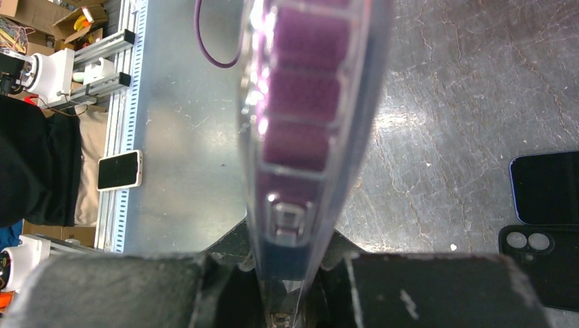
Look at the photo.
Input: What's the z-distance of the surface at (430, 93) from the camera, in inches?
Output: 14.3 in, roughly.
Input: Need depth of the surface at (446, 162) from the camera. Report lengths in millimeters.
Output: Close to 345 mm.
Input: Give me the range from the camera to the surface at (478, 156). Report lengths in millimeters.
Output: 330 mm from the camera.
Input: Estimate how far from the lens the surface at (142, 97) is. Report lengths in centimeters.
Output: The surface at (142, 97) sits about 67.7 cm away.
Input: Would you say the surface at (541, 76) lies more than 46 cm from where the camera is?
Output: no
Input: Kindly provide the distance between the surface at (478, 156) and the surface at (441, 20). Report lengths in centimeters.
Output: That's roughly 17.6 cm.
